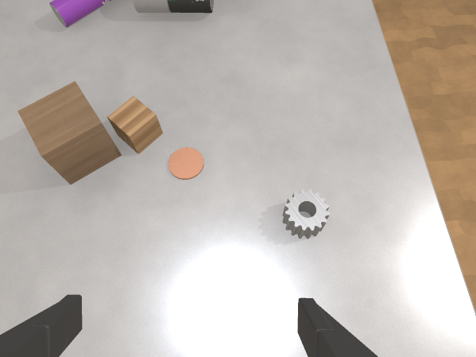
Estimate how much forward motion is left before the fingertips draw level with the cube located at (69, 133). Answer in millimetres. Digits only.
67

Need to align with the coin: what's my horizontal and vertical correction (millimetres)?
11 left; 62 up

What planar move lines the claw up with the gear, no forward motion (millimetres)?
65 right; 36 up

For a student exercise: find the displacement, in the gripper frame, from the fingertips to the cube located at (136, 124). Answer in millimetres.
42 left; 87 up; 87 forward

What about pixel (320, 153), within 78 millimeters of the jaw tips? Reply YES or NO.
NO.

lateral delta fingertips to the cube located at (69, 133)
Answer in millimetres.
76 left

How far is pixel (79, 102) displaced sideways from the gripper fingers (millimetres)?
74 left

